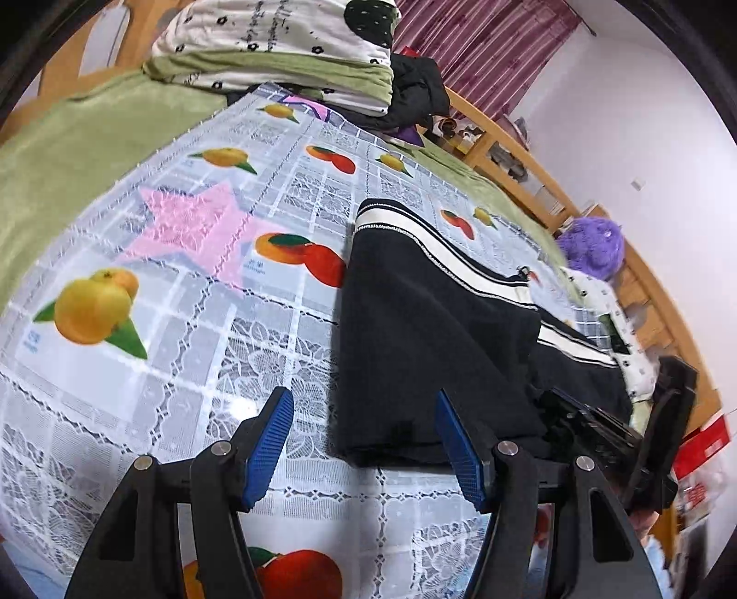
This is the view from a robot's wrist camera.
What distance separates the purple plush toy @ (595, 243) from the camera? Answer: The purple plush toy @ (595, 243) appears at a camera distance of 40 inches.
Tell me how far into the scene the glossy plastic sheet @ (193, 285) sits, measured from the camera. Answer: The camera depth at the glossy plastic sheet @ (193, 285) is 6 inches.
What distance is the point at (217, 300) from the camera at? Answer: The camera sees the point at (217, 300) at a depth of 7 inches.
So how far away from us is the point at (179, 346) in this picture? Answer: The distance from the camera to the point at (179, 346) is 5 inches.
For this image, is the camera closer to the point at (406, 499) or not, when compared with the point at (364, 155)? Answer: yes
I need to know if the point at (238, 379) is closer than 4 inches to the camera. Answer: no
